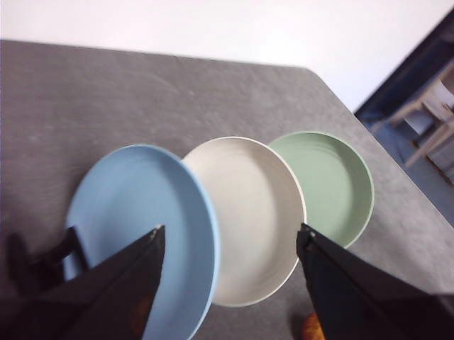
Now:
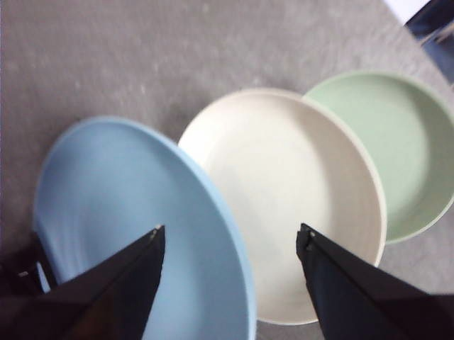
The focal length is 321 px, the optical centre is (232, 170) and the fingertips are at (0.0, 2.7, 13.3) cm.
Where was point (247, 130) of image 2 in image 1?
[221, 165]
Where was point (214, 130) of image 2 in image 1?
[198, 166]
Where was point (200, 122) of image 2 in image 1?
[188, 160]
